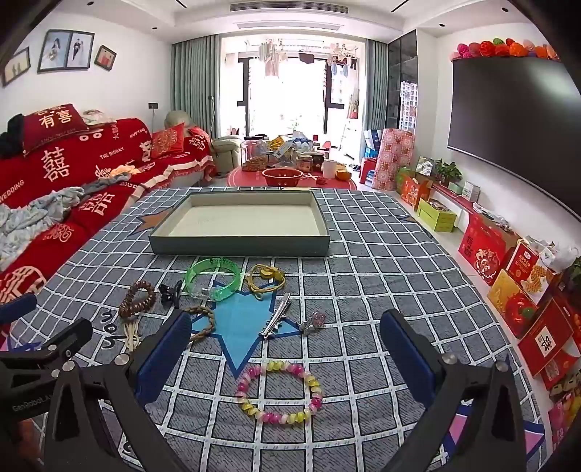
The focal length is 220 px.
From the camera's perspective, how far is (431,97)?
70.13 inches

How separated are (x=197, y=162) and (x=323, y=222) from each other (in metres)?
1.987

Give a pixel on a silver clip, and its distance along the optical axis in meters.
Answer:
(278, 320), 0.229 meters

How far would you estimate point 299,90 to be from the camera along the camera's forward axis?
12.357 feet

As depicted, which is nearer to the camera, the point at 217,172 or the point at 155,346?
the point at 155,346

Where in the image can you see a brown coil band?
[137, 300]

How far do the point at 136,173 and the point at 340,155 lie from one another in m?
3.989

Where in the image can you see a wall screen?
(508, 120)

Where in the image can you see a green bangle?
[212,278]

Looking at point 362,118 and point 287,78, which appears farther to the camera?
point 287,78

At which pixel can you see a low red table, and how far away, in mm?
(248, 179), 1124 mm

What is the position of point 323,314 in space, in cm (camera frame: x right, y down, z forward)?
(4.3, 7.3, 23.8)

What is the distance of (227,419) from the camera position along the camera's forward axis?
13.8 cm

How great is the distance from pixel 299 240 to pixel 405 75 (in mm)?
3315

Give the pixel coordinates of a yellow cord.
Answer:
(265,280)

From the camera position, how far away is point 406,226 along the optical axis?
17.06 inches

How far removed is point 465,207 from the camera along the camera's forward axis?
1.399 metres

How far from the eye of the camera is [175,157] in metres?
1.725

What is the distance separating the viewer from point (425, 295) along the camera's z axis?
0.855ft

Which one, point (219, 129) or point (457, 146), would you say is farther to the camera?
point (219, 129)

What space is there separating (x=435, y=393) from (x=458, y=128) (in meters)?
2.496

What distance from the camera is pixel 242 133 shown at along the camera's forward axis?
429.9 cm

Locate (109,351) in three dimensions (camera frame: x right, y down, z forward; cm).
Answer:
(-19.5, 11.5, 17.1)
